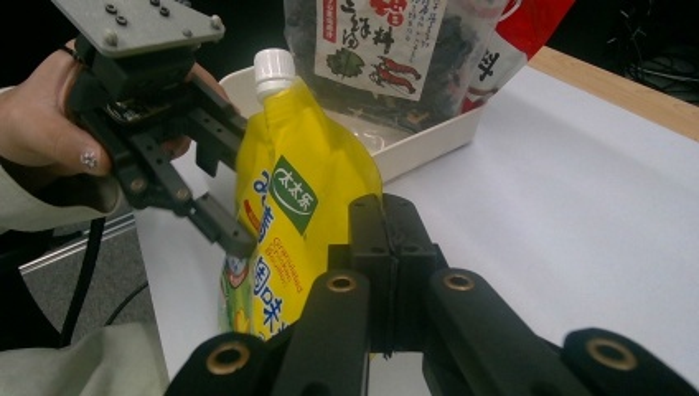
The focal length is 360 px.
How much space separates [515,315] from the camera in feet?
0.199

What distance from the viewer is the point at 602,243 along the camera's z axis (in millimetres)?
281

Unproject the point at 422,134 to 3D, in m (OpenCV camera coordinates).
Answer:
(0.066, -0.057, 0.316)

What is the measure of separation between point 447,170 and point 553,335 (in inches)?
6.65

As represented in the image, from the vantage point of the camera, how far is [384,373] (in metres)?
0.234

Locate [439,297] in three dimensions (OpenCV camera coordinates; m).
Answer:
(0.017, 0.018, 0.067)

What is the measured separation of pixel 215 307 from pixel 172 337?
36mm

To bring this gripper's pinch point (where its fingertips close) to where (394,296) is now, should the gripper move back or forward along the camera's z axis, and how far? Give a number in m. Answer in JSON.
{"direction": "back", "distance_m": 0.032}

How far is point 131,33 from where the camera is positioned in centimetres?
17.7

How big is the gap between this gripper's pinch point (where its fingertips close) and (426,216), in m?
0.213

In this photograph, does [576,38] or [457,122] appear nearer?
[457,122]

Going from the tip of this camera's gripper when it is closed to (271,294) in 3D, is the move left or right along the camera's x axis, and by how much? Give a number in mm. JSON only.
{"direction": "left", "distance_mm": 42}

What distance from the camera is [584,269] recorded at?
268mm

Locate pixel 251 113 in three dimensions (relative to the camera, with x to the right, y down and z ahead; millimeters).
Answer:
(-99, -89, 367)

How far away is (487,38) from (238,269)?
0.237 metres

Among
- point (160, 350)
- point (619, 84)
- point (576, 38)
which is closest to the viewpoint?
point (160, 350)

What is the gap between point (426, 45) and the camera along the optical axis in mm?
274

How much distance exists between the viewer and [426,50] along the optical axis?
277 millimetres

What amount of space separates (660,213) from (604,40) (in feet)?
5.007

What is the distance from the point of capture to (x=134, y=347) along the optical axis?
1.117 feet

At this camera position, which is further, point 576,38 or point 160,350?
point 576,38

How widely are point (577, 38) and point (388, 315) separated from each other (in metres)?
1.718

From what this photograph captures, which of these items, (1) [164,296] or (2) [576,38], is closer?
(1) [164,296]

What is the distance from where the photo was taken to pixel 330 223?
123 millimetres

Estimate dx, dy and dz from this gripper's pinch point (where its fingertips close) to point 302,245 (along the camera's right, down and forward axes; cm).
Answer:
(-2.6, 0.9, 2.2)

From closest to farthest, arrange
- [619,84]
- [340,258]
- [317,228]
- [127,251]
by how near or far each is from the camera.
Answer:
[340,258], [317,228], [619,84], [127,251]

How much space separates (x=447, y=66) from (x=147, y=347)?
0.367 metres
